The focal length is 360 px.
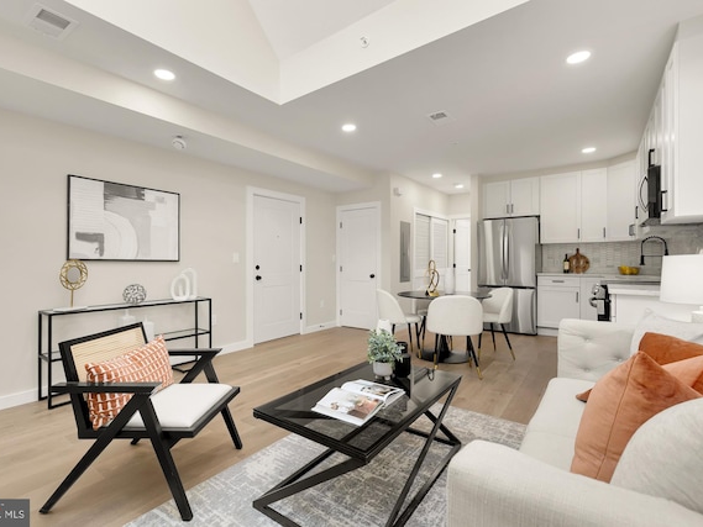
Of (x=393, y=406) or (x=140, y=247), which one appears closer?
(x=393, y=406)

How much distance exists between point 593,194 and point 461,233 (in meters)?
2.76

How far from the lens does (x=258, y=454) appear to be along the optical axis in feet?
6.65

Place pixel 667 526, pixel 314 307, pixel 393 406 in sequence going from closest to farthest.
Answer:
pixel 667 526 → pixel 393 406 → pixel 314 307

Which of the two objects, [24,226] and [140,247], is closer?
[24,226]

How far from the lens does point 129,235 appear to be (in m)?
3.40

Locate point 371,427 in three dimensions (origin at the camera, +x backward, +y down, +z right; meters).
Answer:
(-1.45, 0.66, 0.08)

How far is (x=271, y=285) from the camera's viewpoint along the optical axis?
495 cm

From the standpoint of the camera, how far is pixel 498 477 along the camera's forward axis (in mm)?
818

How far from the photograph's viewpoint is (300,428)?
1429 mm

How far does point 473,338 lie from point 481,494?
179 inches

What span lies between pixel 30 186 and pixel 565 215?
20.4 ft

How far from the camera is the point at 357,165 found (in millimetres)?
5260

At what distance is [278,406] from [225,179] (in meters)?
3.39

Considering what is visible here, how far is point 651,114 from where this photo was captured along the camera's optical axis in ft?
10.9

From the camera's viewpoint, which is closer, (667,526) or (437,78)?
(667,526)

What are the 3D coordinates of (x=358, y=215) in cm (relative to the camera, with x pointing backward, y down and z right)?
(-583, -78, 11)

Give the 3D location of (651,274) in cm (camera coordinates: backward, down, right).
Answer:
(-473, 14, 385)

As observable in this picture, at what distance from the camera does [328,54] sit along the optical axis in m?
2.86

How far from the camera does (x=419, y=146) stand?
438cm

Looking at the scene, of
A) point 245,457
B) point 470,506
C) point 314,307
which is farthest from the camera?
point 314,307

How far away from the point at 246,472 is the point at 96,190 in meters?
2.80

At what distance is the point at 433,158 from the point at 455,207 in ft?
9.01
